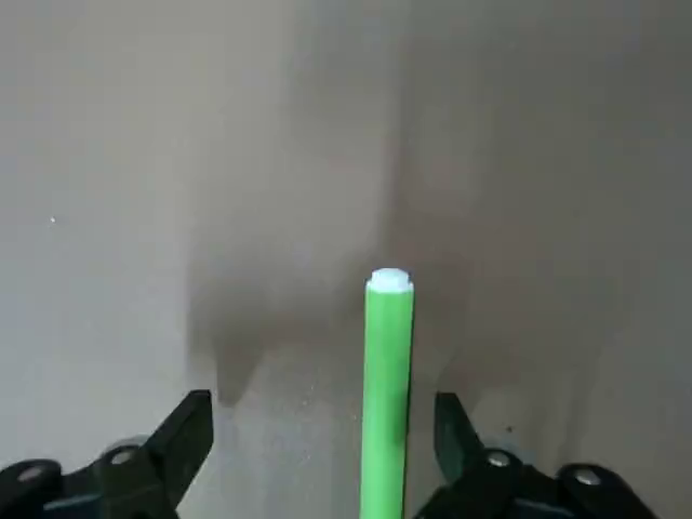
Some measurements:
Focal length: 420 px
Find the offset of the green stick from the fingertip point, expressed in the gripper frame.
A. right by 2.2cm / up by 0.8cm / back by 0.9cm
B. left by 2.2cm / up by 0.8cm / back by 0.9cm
A
